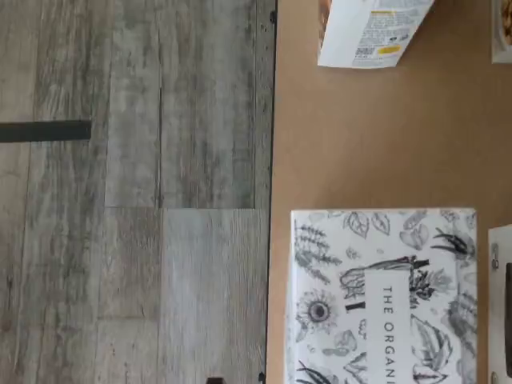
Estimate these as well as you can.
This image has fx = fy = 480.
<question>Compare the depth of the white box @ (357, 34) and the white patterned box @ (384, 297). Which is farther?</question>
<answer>The white box.</answer>
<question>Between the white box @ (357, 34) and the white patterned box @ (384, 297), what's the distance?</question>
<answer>195 mm.</answer>
